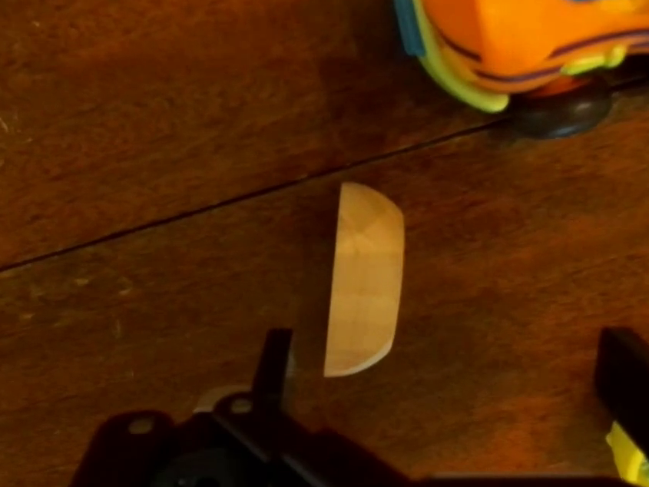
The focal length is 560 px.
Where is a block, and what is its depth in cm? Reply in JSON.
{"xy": [365, 283], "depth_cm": 18.2}
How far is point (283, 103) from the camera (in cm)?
18.5
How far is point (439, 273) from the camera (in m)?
0.211
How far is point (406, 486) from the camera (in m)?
0.086
